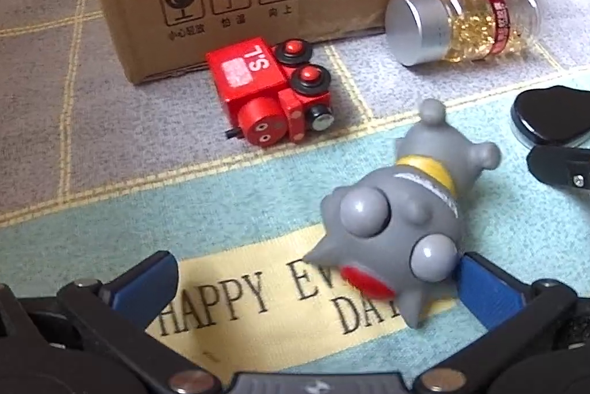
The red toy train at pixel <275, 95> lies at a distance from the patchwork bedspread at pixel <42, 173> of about 4.9 inches.
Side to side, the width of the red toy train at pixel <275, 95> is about 1.9 inches.
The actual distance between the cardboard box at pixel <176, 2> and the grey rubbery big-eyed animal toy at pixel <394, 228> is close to 5.7 inches.
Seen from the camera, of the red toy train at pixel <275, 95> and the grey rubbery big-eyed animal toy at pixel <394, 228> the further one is the red toy train.
